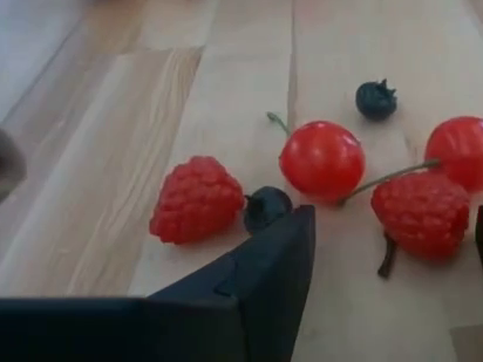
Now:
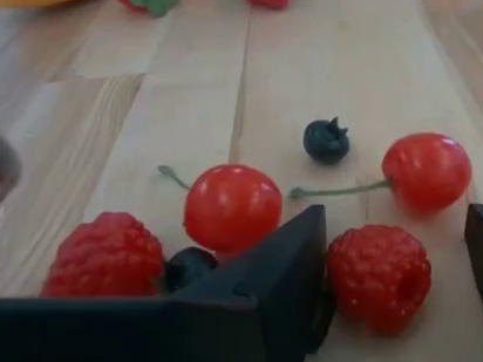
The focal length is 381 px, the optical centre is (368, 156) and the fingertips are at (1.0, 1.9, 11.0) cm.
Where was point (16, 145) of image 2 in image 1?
[103, 107]
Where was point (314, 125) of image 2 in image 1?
[365, 87]
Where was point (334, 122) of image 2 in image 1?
[383, 83]
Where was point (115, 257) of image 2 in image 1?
[212, 189]
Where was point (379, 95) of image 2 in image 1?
[420, 61]
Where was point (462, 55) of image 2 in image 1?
out of view
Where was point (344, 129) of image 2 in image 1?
[392, 90]
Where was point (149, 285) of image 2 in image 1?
[234, 215]
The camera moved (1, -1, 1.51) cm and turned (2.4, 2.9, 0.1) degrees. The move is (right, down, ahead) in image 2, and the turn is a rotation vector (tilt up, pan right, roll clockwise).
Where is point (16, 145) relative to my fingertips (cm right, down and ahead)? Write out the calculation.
Match in image 1: (103, 107)
Lens distortion: small
Corrected for the turn = (103, 107) rotated by (-2.4, -2.9, -0.1) degrees = (75, 122)
Parallax in x = 75 - 16 = 59 px
Pixels from centre = 75 - 368 = -293 px
Depth = (focal length × move right - pixels from centre × move ahead) / parallax = (381 × 1 - (-293) × 1.51) / 59 = (381 - (-442.43)) / 59 = 823.43 / 59 = 14.0 cm
Right of the camera ≈ -13.1 cm
Down from the camera ≈ -0.4 cm
From the fingertips = (right, down, depth) - fingertips = (-13.1, -0.4, 14.0) - (1.0, 1.9, 11.0) = (-14.1, -2.3, 3.0) cm
Between the fingers? no
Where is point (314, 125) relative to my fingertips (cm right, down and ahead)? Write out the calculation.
Match in image 1: (365, 87)
Lens distortion: small
Corrected for the turn = (365, 87) rotated by (-2.4, -2.9, -0.1) degrees = (346, 103)
Parallax in x = 346 - 314 = 32 px
Pixels from centre = 346 - 368 = -22 px
Depth = (focal length × move right - pixels from centre × move ahead) / parallax = (381 × 1 - (-22) × 1.51) / 32 = (381 - (-33.22)) / 32 = 414.22 / 32 = 12.9 cm
Right of the camera = (x - centre x) × depth / focal length = (314 - 368) × 12.9 / 381 = -1.8 cm
Down from the camera = (y - centre y) × depth / focal length = (125 - 156) × 12.9 / 381 = -1.0 cm
From the fingertips = (right, down, depth) - fingertips = (-1.8, -1.0, 12.9) - (1.0, 1.9, 11.0) = (-2.8, -2.9, 1.9) cm
Between the fingers? no
